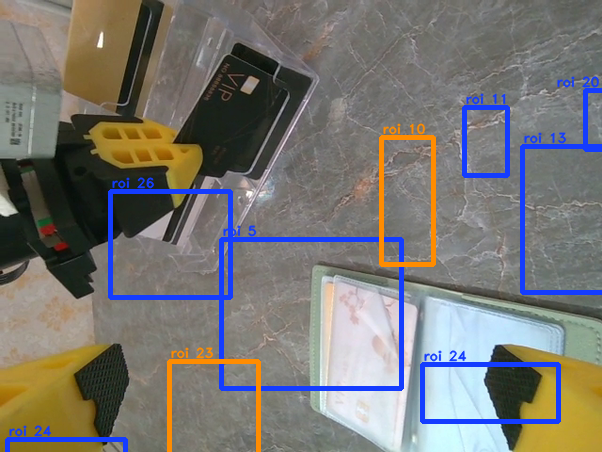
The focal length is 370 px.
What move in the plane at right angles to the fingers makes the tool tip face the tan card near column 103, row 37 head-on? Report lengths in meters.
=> left: 0.133; up: 0.077
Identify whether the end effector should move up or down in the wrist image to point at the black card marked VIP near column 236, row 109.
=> up
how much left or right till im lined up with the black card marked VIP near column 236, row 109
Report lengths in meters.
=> left: 0.044
